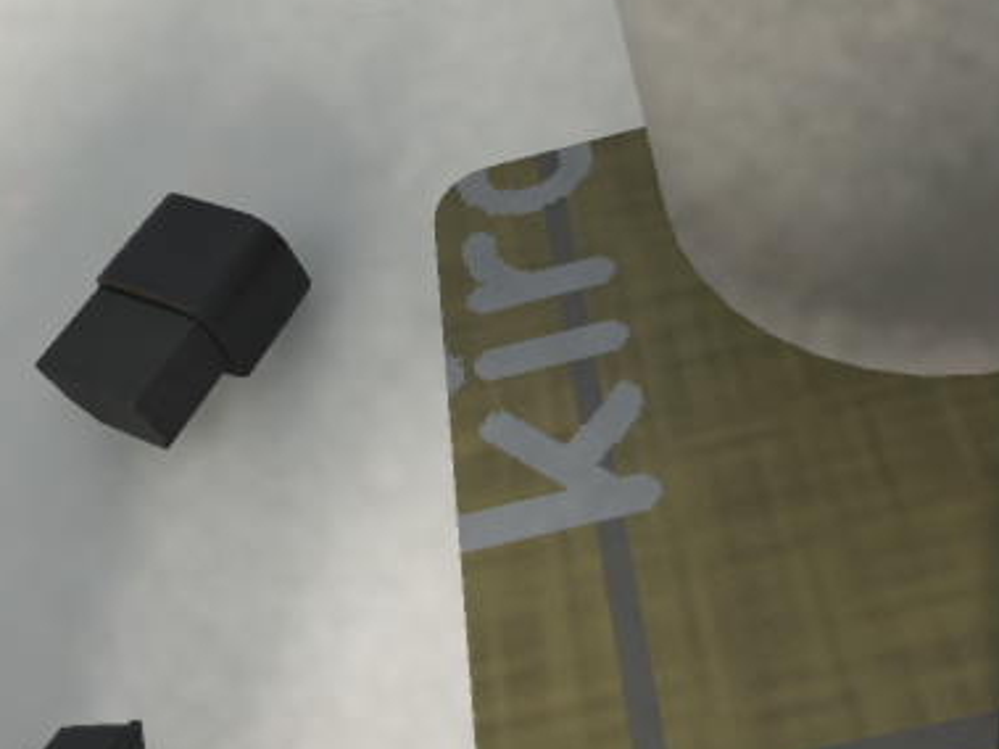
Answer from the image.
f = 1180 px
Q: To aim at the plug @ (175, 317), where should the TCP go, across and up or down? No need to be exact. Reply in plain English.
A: Move the gripper 0.06 metres left and 0.03 metres up.
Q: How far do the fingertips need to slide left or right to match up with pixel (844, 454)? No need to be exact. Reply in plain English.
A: Roughly 0.04 metres right.
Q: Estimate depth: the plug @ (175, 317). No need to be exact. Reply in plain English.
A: The plug @ (175, 317) sits about 0.17 metres away.
